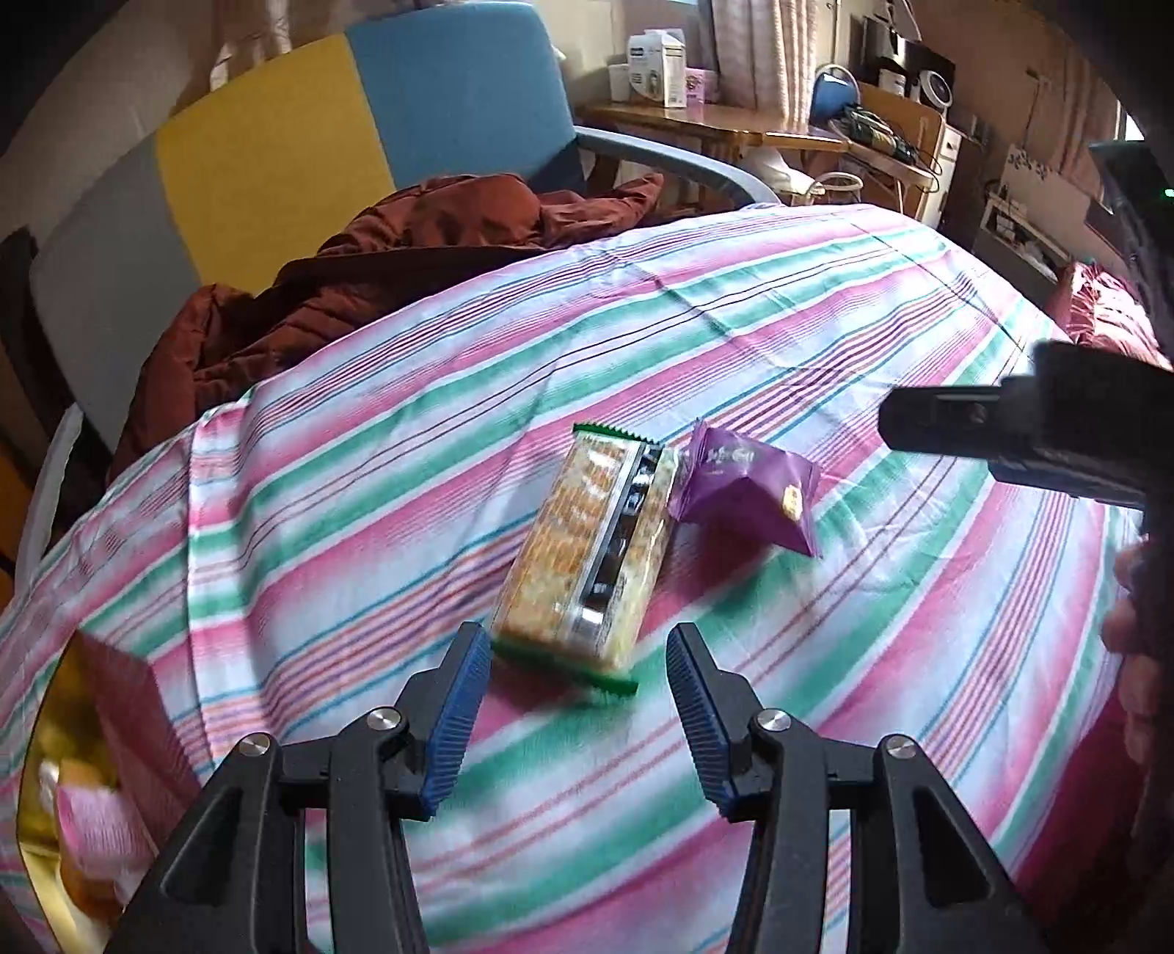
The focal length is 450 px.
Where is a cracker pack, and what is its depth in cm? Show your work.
Pixel: (587, 551)
Endpoints: (527, 538), (660, 570)
Size in the image = sqrt((660 - 527)**2 + (570 - 538)**2) = 137 px
Physical size ~ 5.1 cm
Depth = focal length * physical size / size in the image = 450 * 5.1 / 137 = 16.8 cm
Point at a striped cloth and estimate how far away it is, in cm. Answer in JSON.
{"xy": [843, 352], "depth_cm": 24.6}
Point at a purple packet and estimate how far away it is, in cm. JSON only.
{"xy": [742, 478], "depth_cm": 16.4}
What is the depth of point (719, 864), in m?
0.113
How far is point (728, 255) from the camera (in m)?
0.318
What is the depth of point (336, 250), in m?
0.341
